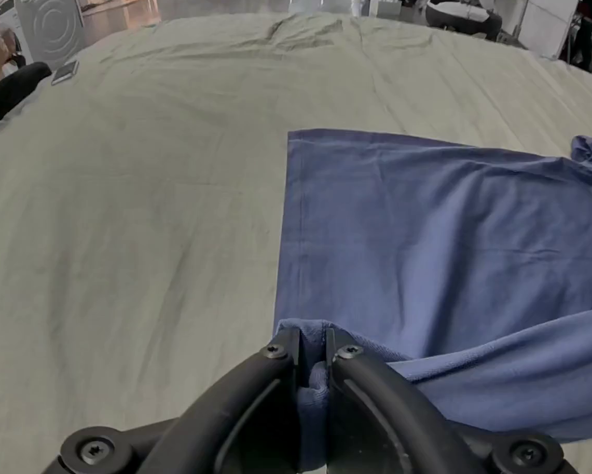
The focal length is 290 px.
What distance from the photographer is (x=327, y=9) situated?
8.685 ft

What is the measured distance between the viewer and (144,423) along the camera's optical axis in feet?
0.530

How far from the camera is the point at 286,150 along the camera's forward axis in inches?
12.41

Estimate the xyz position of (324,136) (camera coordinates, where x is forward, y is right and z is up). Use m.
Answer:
(0.329, 0.033, 0.117)

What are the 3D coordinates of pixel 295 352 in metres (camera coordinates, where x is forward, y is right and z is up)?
(0.095, 0.000, -0.039)

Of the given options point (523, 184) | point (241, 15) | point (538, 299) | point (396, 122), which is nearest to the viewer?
point (538, 299)

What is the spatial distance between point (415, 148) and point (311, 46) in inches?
14.40

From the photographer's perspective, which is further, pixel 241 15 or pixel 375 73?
pixel 241 15

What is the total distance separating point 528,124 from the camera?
36.9 cm

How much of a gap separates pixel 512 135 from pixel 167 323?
491 mm

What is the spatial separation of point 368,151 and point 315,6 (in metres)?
3.530

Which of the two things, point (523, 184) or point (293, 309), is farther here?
point (523, 184)

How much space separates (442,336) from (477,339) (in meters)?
0.030

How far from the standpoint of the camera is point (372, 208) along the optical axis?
0.871 ft

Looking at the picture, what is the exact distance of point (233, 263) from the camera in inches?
9.24

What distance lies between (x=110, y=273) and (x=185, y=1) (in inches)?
192.51

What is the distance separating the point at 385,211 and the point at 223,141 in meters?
0.201

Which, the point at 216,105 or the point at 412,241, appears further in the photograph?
the point at 216,105

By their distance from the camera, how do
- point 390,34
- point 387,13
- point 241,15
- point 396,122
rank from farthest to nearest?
point 387,13 → point 241,15 → point 390,34 → point 396,122

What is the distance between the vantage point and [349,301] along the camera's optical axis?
0.215 metres

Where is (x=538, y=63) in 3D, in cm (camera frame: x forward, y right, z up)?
(59.5, 75.6, 52.0)

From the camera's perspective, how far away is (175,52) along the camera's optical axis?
536 mm

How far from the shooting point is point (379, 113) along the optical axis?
0.363m
